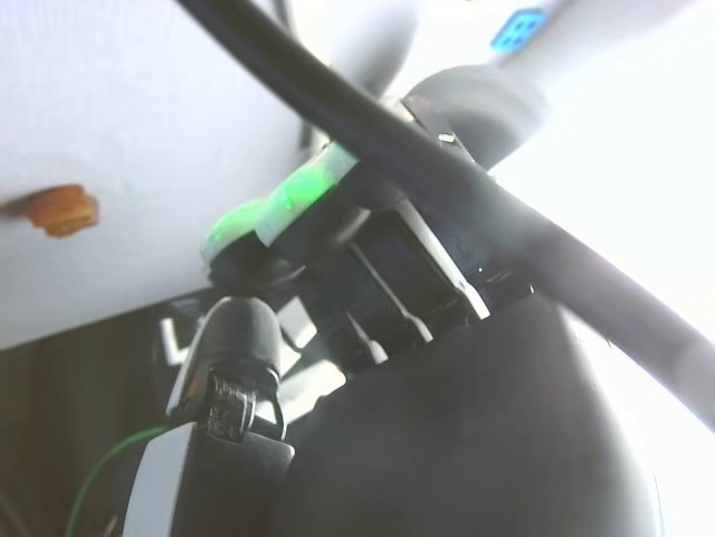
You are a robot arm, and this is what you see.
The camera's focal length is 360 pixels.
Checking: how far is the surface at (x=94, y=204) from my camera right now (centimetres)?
29.7
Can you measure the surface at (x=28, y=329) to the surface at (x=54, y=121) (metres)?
0.452
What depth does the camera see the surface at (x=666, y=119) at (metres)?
0.372
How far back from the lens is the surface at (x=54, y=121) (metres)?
0.222
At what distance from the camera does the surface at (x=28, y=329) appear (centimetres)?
51.2
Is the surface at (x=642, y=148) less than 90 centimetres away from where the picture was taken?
Yep.
